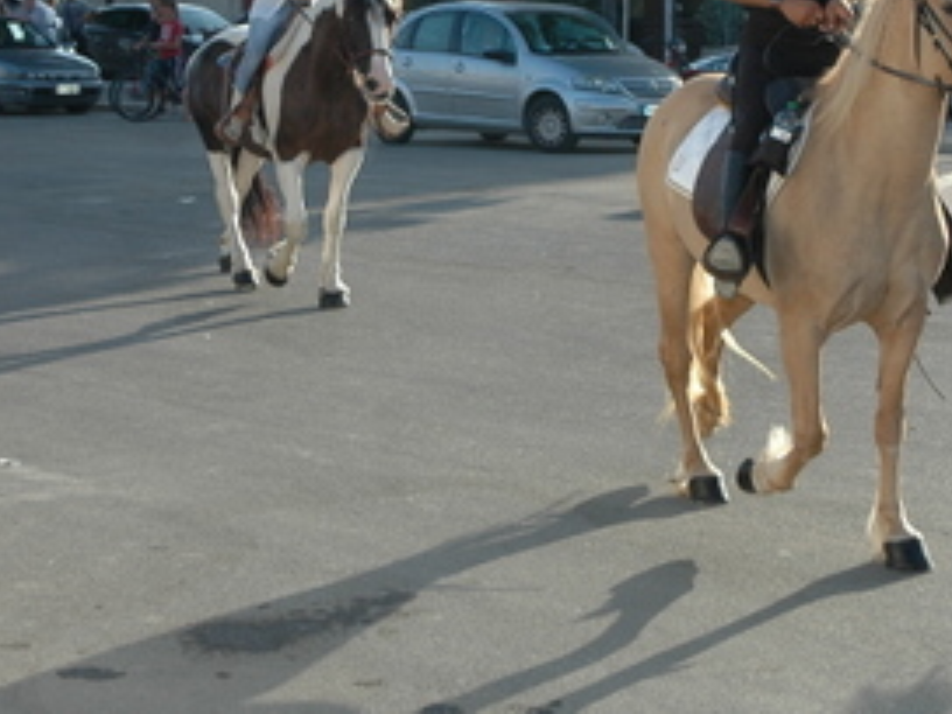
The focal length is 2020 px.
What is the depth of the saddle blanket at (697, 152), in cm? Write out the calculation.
Edge pixels: (722, 104), (677, 193)
Physical size ≈ 37.7 cm
Apparent size = √((722 - 677)² + (193 - 104)²) = 100 px
Depth = focal length × physical size / apparent size = 2020 × 37.7 / 100 = 761.5 cm
